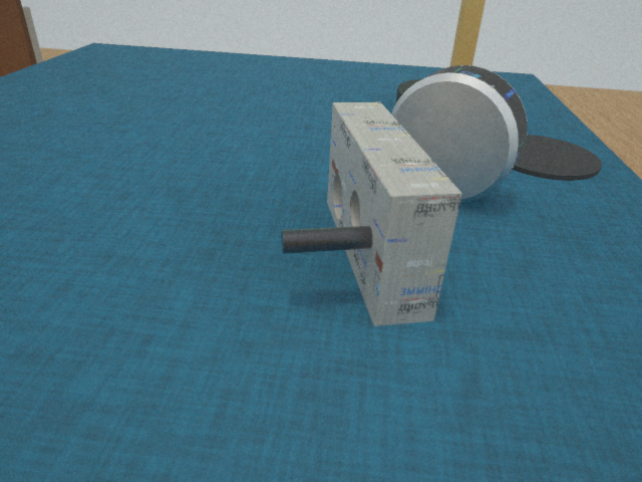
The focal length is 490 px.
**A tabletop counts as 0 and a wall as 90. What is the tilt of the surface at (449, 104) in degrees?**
~90°

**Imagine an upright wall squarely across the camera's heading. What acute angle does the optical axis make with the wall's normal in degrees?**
~33°

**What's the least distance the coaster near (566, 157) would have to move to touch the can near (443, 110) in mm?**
~57 millimeters

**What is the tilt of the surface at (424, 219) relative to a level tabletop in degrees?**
~90°

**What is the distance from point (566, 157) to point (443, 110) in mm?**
~164 millimeters

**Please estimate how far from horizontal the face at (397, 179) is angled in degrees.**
~0°

